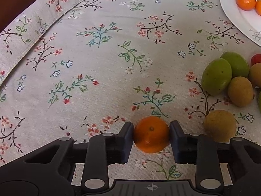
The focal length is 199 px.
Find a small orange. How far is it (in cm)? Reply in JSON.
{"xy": [151, 138], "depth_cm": 13.6}
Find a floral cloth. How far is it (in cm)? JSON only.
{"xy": [99, 33], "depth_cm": 23.7}
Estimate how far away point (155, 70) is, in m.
0.21
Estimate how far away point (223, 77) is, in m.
0.18
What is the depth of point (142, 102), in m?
0.19
